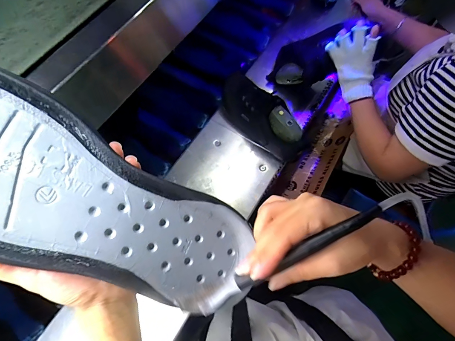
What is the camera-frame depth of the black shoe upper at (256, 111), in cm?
69.6
